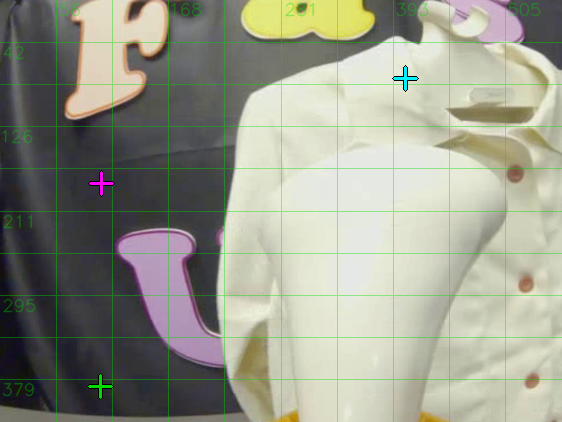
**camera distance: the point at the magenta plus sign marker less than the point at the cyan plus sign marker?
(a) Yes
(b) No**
b

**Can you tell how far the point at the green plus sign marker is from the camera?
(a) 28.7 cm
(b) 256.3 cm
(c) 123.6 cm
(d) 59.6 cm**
d

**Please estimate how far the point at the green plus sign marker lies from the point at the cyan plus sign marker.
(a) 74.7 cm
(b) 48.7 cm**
a

